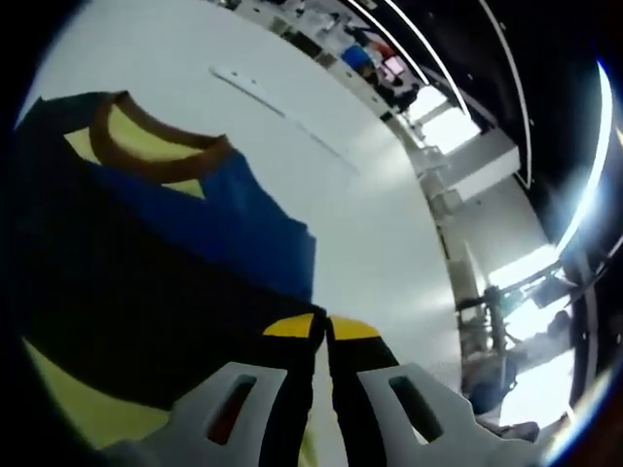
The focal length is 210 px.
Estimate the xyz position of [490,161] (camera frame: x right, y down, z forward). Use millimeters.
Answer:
(3174, -1235, 2720)

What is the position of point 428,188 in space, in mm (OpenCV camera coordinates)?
(1807, -664, 3046)

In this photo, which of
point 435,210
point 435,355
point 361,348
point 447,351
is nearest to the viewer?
point 361,348

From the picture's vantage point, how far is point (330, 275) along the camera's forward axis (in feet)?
0.623

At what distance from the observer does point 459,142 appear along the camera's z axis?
184.35 inches

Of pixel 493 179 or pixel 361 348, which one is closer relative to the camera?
pixel 361 348

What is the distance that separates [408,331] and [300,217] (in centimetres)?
21.9

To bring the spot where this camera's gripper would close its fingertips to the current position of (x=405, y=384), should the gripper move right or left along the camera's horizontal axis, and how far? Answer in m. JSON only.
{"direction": "right", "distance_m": 0.033}

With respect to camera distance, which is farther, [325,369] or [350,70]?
[350,70]

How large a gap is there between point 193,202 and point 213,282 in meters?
0.056

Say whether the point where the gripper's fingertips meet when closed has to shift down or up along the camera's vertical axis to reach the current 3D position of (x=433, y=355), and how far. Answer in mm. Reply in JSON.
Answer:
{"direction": "down", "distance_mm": 179}

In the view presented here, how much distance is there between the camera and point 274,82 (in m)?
0.294

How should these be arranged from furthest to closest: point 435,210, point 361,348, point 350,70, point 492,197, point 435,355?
1. point 492,197
2. point 435,210
3. point 350,70
4. point 435,355
5. point 361,348

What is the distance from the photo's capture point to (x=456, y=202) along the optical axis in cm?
294.3

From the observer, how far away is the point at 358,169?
35.3 centimetres

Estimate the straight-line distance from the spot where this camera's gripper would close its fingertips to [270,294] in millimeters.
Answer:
34

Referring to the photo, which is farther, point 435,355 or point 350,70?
point 350,70

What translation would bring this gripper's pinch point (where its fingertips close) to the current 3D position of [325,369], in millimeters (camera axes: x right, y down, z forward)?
(7, 63, 14)

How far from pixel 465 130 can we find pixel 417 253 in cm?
666.8

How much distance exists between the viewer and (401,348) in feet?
0.720

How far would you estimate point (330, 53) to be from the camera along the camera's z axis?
4.852ft

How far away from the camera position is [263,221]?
0.520ft

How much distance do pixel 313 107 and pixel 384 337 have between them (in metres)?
0.396

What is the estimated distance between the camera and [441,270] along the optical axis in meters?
0.490

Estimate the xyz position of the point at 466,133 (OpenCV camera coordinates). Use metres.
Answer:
(4.394, -2.826, 4.535)

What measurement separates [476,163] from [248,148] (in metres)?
4.292

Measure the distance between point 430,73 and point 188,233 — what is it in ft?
27.555
